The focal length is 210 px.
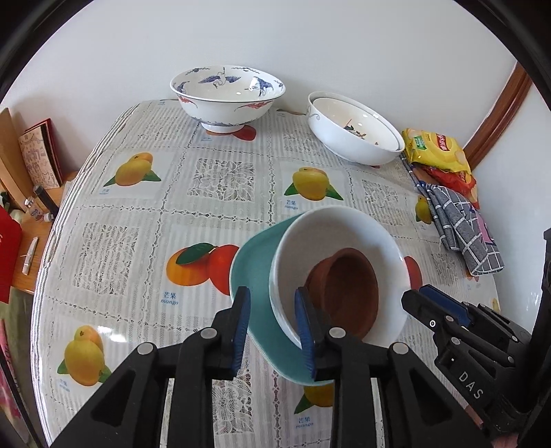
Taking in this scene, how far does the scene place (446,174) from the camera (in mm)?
375

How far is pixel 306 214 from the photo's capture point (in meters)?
0.151

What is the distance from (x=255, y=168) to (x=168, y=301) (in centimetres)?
20.0

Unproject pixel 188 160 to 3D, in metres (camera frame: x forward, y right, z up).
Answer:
(0.260, -0.114, 0.109)

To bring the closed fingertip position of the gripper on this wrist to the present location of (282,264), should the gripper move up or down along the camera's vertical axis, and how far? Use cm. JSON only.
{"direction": "up", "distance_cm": 1.9}

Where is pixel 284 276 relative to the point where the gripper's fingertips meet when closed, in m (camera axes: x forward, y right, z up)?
(0.009, 0.009, 0.011)

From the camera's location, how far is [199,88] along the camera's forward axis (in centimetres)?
29.3

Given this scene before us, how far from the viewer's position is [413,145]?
14.31 inches

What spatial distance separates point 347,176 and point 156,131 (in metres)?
0.321

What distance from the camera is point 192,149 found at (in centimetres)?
27.3

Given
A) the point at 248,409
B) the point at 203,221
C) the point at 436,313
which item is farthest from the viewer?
the point at 203,221

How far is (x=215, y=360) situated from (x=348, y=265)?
0.388 feet

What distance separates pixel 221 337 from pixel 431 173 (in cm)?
56.3

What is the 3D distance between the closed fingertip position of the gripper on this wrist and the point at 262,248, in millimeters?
53

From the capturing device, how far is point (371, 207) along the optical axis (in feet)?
0.967

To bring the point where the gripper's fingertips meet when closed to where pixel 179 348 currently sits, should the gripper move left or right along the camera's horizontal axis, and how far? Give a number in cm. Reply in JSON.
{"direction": "left", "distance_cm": 3.7}

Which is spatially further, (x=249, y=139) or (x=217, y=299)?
(x=249, y=139)

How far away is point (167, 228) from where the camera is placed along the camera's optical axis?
20.7 centimetres

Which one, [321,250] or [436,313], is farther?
[321,250]

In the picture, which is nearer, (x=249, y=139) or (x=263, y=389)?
(x=263, y=389)

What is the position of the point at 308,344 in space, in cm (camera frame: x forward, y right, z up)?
(7.8, 1.5, -4.3)

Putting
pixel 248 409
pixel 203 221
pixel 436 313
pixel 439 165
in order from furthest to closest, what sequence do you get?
pixel 439 165
pixel 203 221
pixel 248 409
pixel 436 313

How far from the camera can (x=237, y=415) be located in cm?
13.7

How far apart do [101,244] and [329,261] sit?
23.2 centimetres

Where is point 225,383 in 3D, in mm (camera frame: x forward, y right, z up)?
(151, -41, -125)

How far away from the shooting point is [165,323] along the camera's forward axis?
165mm

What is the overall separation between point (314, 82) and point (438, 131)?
1.353ft
